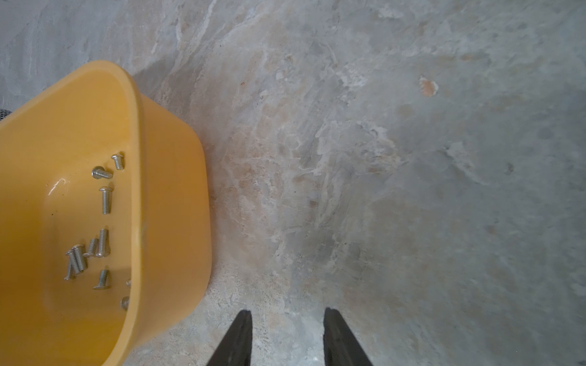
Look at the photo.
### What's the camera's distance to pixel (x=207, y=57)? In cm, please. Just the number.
19.2

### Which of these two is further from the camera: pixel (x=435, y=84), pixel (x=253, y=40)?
pixel (x=253, y=40)

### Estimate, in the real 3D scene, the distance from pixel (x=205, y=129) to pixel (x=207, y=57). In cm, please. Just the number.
6.0

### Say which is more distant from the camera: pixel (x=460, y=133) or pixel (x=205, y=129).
pixel (x=205, y=129)

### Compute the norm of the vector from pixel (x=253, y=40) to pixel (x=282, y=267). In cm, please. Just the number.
16.0

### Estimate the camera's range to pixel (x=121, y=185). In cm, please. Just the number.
20.5

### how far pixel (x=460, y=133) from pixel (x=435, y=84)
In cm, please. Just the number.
2.8

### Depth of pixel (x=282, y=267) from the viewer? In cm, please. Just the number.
14.1

